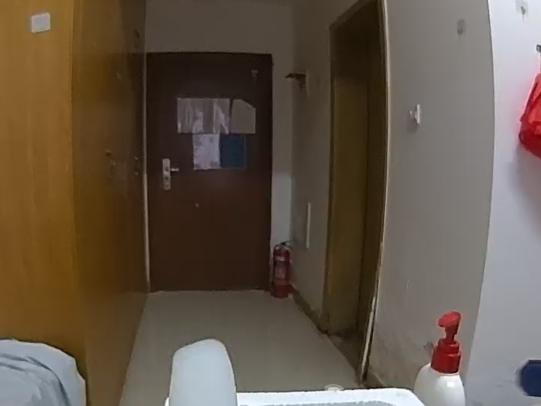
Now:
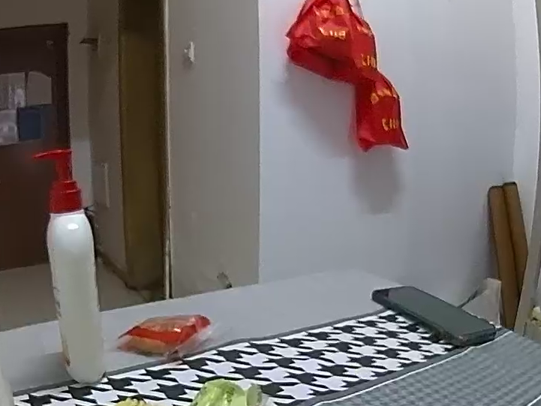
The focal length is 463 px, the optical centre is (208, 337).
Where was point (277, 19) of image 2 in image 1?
[509, 100]
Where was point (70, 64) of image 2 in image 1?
[275, 96]
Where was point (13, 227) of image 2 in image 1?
[212, 252]
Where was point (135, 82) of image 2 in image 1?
[347, 129]
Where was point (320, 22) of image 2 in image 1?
out of view
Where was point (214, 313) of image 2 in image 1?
out of view
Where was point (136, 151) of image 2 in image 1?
[345, 198]
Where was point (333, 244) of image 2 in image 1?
[538, 332]
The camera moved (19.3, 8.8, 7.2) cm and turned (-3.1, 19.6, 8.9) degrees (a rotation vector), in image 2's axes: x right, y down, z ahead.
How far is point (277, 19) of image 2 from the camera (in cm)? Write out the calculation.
Same point in image 1: (509, 100)
Lens distortion: too large to triangulate
Estimated depth ~ 120.0 cm
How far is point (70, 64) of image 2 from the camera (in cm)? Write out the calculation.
Same point in image 1: (275, 96)
Lens distortion: too large to triangulate
Estimated depth ~ 318.8 cm
